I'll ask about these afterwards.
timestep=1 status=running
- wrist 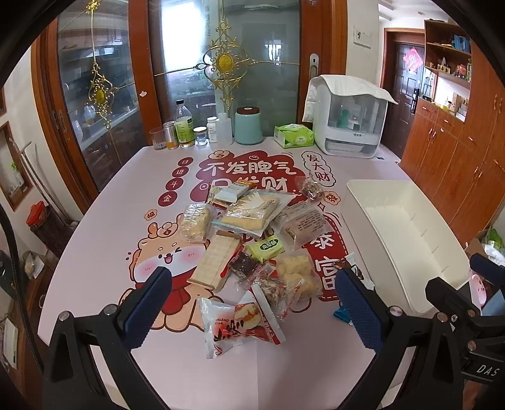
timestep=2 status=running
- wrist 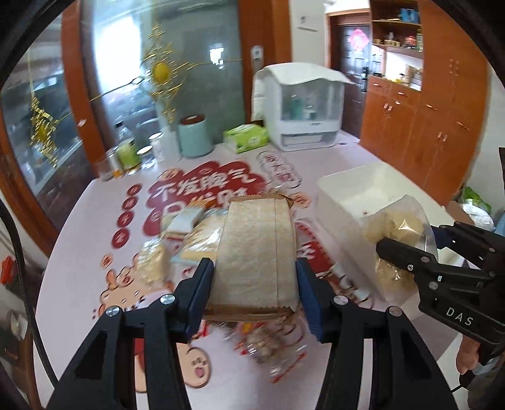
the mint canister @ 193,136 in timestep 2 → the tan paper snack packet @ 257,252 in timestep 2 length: 22.5 inches
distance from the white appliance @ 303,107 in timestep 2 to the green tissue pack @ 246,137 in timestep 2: 8.5 inches
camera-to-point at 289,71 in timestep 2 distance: 17.6 inches
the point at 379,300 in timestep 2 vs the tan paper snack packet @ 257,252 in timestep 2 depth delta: 4.8 inches
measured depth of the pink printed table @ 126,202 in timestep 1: 19.2 inches
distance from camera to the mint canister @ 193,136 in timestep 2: 23.0 inches
